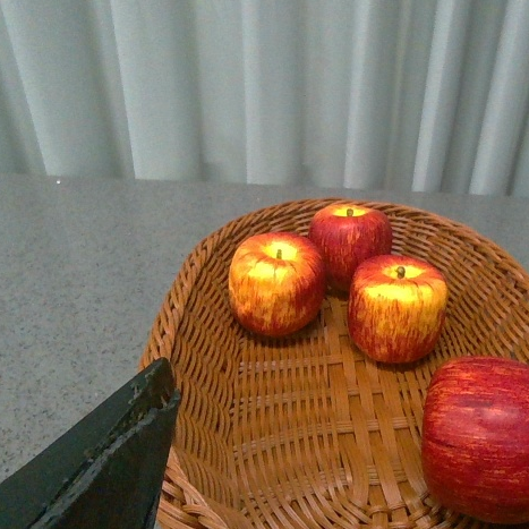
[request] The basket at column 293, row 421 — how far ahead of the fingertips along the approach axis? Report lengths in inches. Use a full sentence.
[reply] For the fingertips to be even with the basket at column 293, row 421, the arm must advance 4.2 inches.
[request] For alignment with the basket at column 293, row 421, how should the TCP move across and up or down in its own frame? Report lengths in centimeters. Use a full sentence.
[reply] The sideways and vertical offset from the gripper's axis to the basket at column 293, row 421 is 2.1 centimeters left and 13.8 centimeters down.
